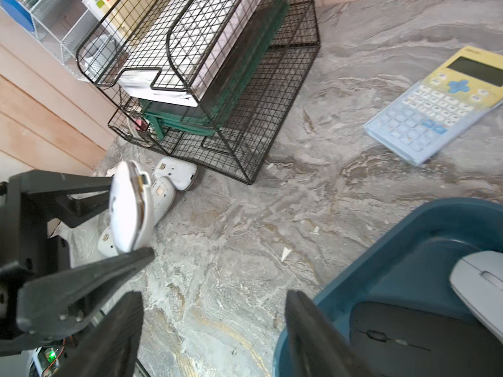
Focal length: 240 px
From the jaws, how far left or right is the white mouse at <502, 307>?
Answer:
Maybe 9.2 in right.
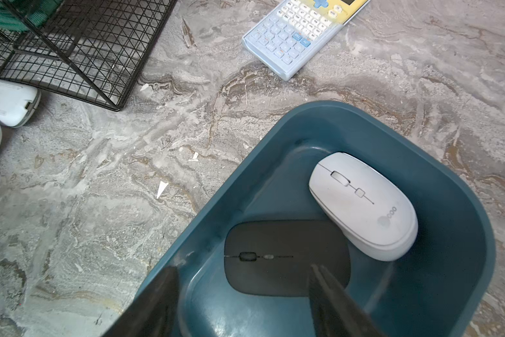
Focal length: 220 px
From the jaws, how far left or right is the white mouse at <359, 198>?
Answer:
Maybe 4.0 in right.
